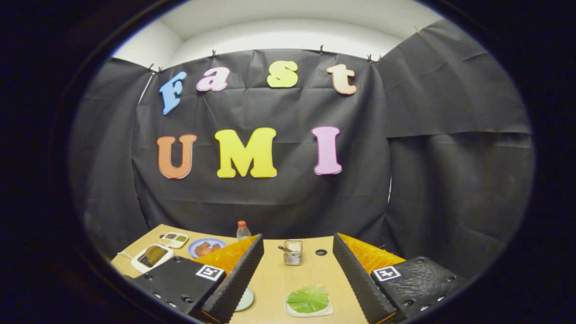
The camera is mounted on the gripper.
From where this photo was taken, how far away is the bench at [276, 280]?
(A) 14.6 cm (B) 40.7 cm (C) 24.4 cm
B
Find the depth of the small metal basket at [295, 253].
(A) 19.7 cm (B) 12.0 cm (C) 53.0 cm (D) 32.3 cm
C
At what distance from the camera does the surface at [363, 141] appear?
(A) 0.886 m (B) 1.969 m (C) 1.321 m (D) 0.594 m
A
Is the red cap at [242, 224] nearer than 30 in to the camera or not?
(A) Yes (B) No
A
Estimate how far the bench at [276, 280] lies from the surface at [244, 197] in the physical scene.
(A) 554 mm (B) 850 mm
A
